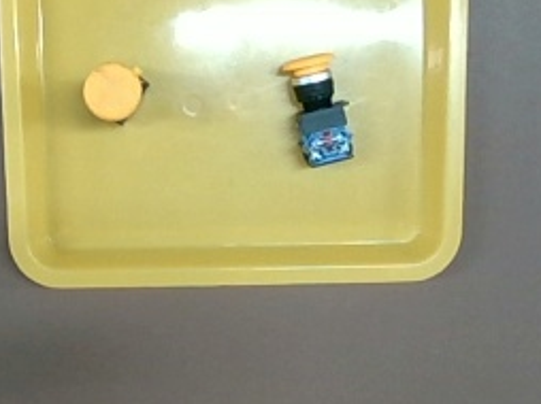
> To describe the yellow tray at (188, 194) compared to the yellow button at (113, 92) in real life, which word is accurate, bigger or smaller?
bigger
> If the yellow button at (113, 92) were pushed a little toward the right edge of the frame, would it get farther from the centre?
no
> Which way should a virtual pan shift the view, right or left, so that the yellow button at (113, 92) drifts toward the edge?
right
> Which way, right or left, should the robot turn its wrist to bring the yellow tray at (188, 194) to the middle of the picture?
left
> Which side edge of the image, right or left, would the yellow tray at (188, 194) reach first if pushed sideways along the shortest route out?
left
